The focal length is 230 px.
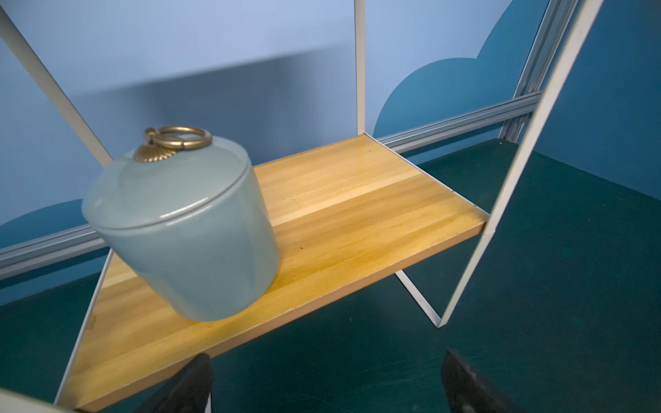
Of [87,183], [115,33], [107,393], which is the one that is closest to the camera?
[107,393]

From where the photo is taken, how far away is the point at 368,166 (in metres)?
0.248

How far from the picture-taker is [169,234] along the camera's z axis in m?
0.092

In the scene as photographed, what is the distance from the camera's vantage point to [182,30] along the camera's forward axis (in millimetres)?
301

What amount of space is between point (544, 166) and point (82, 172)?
816mm

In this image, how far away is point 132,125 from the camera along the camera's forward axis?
0.334 metres

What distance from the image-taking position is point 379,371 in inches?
9.77

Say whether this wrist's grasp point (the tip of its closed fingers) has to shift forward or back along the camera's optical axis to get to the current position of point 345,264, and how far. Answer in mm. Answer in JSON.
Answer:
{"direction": "forward", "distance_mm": 65}

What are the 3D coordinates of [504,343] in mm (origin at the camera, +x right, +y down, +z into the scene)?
(198, 122, 255)

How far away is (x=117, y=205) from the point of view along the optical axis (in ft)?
0.309

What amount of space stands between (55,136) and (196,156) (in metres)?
0.377

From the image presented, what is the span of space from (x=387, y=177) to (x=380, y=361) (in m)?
0.187

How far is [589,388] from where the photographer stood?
222 millimetres

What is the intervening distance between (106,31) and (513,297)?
58.1 centimetres

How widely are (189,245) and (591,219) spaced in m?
0.543

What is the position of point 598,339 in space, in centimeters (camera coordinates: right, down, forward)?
(29.6, 11.5, 24.9)

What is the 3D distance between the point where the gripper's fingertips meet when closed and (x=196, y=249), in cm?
6.9

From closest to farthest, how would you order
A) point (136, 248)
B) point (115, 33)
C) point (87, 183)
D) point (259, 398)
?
1. point (136, 248)
2. point (259, 398)
3. point (115, 33)
4. point (87, 183)

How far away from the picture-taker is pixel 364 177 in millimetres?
235

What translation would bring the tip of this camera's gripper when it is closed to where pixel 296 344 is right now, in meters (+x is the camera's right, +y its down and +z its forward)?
(-0.035, 0.083, 0.181)

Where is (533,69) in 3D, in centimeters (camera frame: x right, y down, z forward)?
(48.3, -33.9, 53.9)

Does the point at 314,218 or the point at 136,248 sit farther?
the point at 314,218

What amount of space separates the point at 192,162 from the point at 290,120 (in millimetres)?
348

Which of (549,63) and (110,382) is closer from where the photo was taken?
(110,382)

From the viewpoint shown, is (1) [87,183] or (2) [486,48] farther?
(2) [486,48]

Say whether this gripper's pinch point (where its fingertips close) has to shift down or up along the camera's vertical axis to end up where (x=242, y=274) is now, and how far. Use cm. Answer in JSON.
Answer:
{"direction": "up", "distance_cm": 2.6}

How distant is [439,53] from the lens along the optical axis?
458mm
